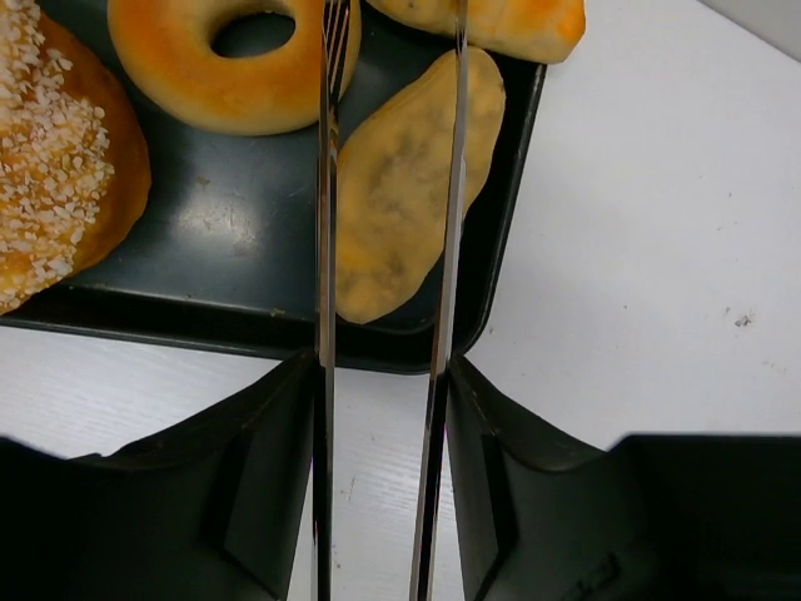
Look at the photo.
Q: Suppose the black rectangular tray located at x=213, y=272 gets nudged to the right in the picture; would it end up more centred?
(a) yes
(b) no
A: a
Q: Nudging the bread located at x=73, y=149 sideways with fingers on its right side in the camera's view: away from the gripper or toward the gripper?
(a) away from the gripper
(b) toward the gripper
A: a
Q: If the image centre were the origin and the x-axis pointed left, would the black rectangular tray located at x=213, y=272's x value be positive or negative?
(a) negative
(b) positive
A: b
